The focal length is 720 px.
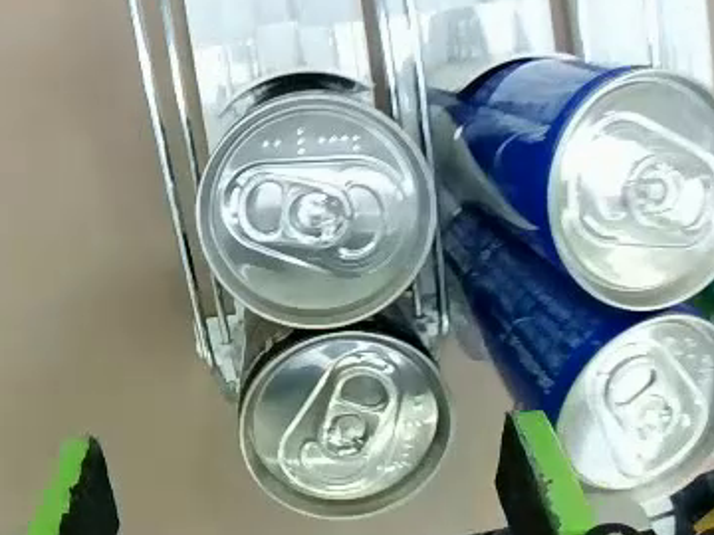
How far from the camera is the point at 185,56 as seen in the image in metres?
0.26

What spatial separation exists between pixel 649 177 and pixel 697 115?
0.75 inches

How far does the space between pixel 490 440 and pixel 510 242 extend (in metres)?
0.14

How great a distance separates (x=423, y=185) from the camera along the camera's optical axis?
158 mm

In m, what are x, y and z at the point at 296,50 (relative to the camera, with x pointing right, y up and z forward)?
(-0.021, 0.081, 0.258)

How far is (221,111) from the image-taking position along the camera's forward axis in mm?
262

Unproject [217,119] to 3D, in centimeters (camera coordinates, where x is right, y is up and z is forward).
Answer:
(-5.2, 5.6, 26.3)

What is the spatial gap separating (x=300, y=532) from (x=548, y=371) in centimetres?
20.4

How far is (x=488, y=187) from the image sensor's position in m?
0.19

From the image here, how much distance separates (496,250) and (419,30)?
3.64 inches

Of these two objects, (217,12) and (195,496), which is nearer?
(217,12)

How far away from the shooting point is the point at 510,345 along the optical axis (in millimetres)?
193

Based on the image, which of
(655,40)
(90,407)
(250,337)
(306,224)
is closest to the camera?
(306,224)

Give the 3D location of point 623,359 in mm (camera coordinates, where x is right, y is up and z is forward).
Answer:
(62, -21, 158)

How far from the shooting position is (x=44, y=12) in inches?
9.82

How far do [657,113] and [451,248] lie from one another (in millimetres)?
123

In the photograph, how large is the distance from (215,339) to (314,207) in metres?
0.15

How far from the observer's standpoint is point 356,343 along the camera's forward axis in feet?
0.55

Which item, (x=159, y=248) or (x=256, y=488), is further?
(x=256, y=488)

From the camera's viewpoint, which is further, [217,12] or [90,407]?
[90,407]

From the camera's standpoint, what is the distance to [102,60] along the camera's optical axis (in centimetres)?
25.8

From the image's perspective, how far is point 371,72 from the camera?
0.26 metres

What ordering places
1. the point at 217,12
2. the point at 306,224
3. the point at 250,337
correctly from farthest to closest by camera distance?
the point at 217,12
the point at 250,337
the point at 306,224
